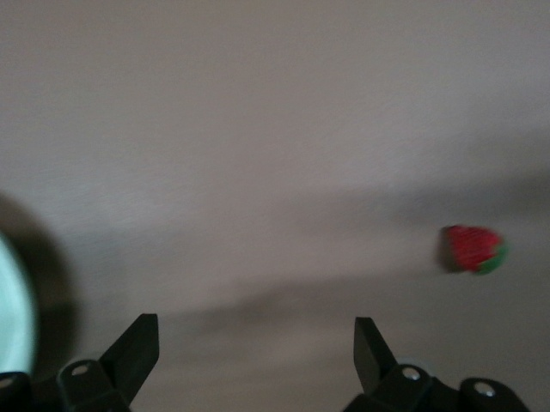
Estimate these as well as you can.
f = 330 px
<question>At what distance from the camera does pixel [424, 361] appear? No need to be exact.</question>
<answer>0.24 m.</answer>
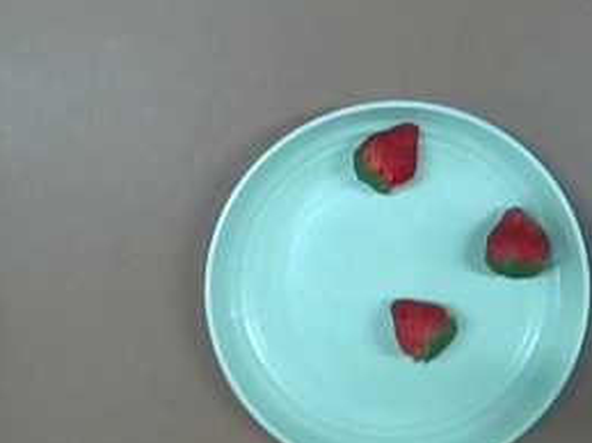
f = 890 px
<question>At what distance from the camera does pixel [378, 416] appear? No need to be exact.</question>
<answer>0.49 m.</answer>
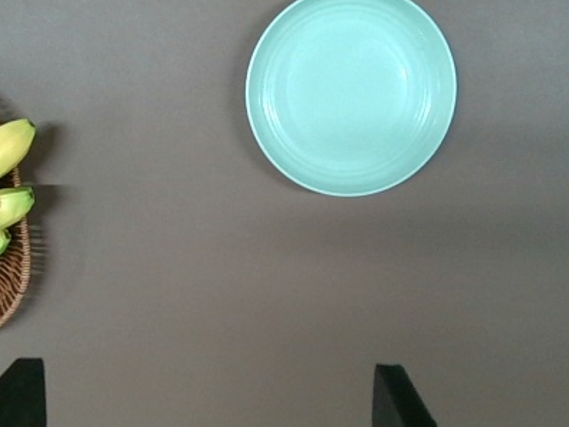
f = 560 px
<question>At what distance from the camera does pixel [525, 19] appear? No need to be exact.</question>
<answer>0.55 m.</answer>
